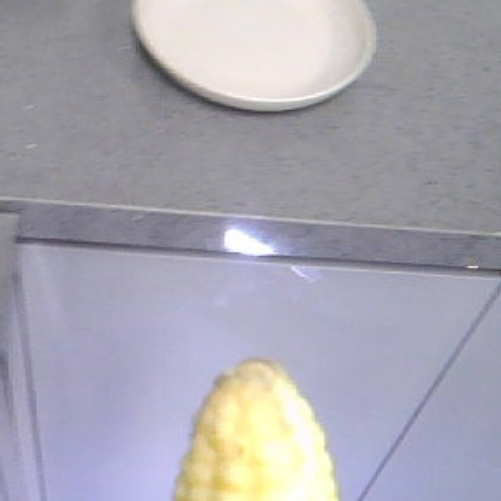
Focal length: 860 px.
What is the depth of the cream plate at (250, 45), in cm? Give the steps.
True size ≈ 19.3 cm
Edge pixels: (145, 45), (374, 45)
Size in the image = 374 - 145 = 229 px
Distance from the camera = focal length * true size / size in the image = 860 * 19.3 / 229 = 72.5 cm
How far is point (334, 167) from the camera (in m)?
0.684
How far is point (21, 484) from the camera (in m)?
1.065
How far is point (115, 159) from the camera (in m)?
0.654
